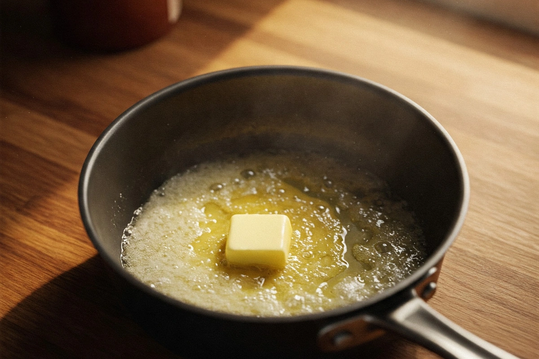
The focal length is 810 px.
* **required jaw opening for the pat of butter at column 258, row 240 (centimetres):** 3.1
* **the melted butter at column 320, row 246 length (centimetres):** 14.9
* **which farther the pat of butter at column 258, row 240 vs the pan interior:** pan interior
* **the pan interior longest visible dimension (centimetres):** 18.7
